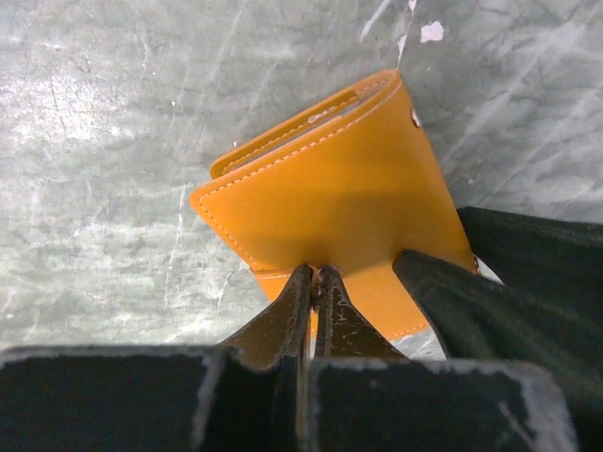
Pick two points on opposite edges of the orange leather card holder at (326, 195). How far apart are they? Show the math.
Actual span: about 7.7 cm
Opposite edges: (257, 277), (442, 177)
Apparent span = sqrt((442 - 257)^2 + (277 - 177)^2) = 210 px
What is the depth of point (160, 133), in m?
0.14
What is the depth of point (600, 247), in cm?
12.5
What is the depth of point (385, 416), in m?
0.03
